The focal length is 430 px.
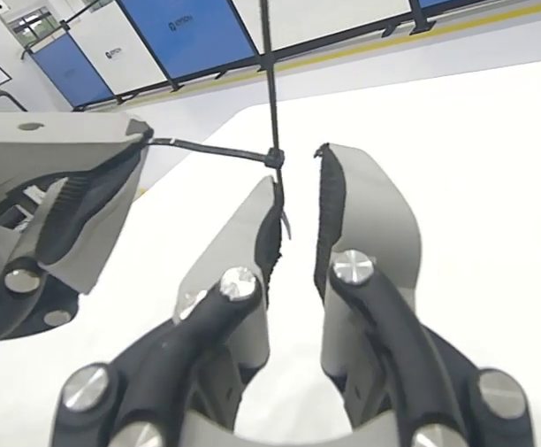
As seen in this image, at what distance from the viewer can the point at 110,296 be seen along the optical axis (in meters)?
0.452

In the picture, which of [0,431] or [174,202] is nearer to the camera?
[0,431]

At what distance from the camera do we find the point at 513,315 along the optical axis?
0.226 meters

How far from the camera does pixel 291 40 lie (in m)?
2.617

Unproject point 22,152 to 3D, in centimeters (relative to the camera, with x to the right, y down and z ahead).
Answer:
(-9.1, -2.8, 15.4)

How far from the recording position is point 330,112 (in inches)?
20.80

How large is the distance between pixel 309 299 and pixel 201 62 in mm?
3268

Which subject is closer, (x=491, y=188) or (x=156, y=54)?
(x=491, y=188)

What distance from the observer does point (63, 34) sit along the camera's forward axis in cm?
378.8

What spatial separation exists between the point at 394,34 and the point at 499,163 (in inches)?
83.92

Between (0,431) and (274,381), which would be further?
(0,431)

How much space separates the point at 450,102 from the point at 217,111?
7.666 feet

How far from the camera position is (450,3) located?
6.309 ft

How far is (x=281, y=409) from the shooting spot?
26.0 centimetres

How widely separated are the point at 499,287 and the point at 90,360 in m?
0.346

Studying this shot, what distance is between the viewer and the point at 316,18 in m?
2.391

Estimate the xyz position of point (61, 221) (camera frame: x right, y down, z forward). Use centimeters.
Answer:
(-8.2, -0.3, 16.8)

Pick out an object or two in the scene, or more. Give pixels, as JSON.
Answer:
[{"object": "thin black zip tie", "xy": [268, 49]}]
